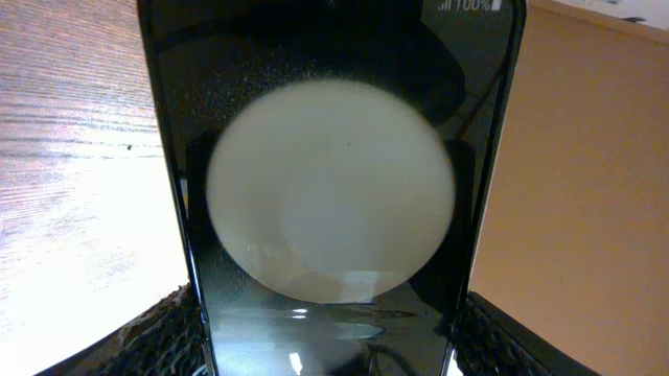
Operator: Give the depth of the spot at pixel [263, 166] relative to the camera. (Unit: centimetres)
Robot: Roughly 7.7 centimetres.
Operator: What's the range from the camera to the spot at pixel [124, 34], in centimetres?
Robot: About 19.5 centimetres from the camera.
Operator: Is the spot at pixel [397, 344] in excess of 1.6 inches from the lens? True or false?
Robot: true
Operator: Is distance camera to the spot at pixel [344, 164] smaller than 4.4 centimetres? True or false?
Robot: false
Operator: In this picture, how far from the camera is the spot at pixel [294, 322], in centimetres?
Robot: I'd estimate 9.4 centimetres.
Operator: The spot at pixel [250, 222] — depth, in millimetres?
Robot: Depth: 83 millimetres.
